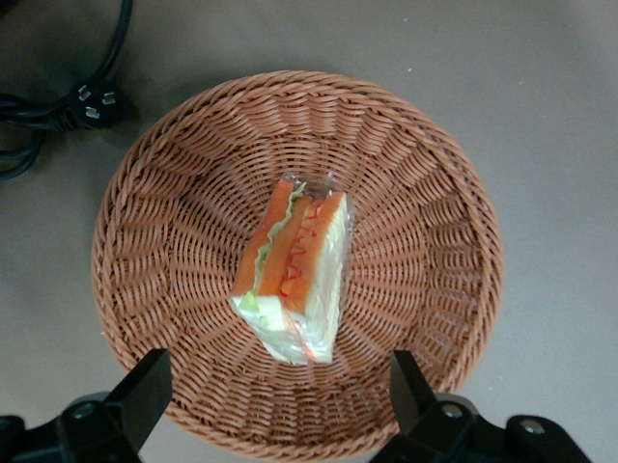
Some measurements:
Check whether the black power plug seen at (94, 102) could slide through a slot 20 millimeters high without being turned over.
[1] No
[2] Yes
[1]
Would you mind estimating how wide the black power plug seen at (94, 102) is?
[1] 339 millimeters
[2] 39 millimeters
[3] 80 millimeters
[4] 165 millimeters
[2]
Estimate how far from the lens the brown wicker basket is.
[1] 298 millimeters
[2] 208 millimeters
[1]
